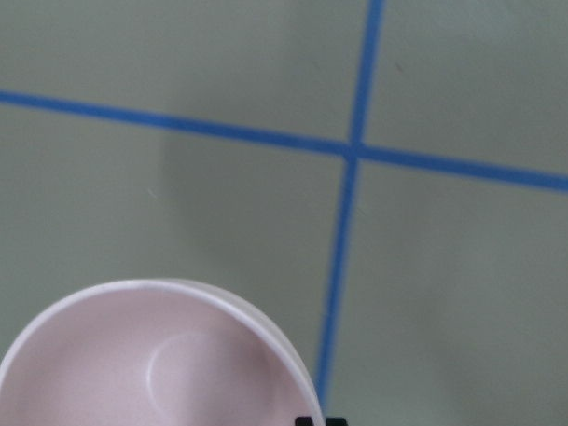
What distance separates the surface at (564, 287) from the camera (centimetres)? 27.1 centimetres
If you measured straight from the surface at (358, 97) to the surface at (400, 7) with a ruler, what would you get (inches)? 2.4 inches
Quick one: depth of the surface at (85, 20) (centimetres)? 32.6 centimetres
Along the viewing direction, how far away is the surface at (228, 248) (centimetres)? 31.9 centimetres
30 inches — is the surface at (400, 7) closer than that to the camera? Yes
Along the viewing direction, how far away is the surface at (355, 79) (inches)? 11.2 inches
